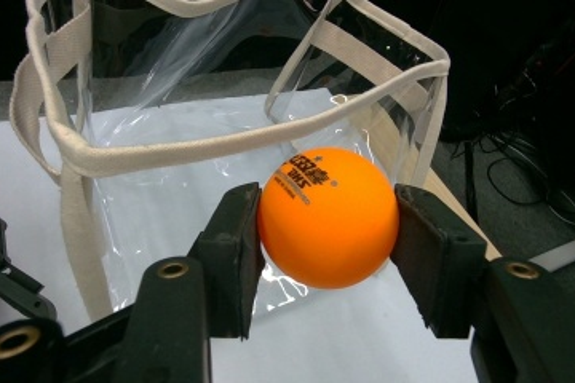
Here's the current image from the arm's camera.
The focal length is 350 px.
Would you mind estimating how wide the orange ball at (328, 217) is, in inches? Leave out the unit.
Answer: 1.2
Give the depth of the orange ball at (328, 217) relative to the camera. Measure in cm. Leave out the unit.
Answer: 6.9
